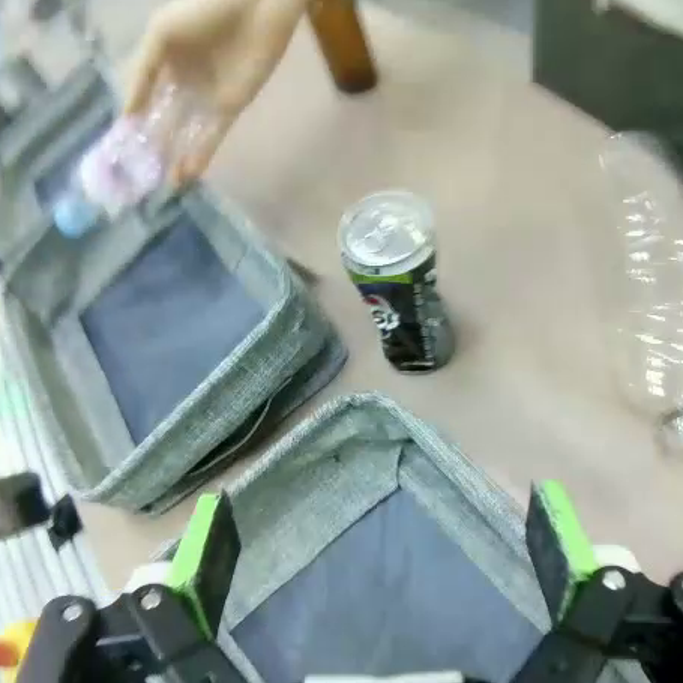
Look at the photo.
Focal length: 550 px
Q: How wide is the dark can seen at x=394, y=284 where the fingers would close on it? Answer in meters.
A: I'd say 0.047 meters.
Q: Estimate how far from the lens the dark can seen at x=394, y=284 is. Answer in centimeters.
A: I'd estimate 30.5 centimeters.
